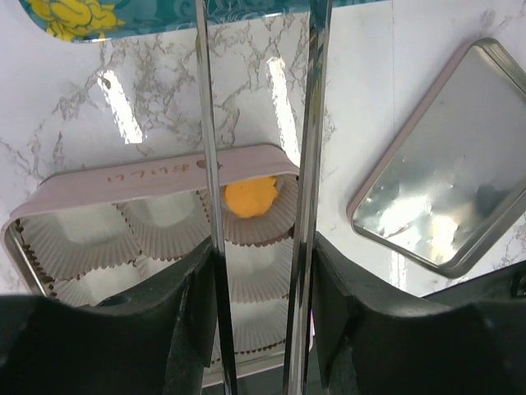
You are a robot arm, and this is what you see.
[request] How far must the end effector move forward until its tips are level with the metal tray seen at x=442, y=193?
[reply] 12.0 cm
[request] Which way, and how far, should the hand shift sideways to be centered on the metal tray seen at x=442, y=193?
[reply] right: 17.1 cm
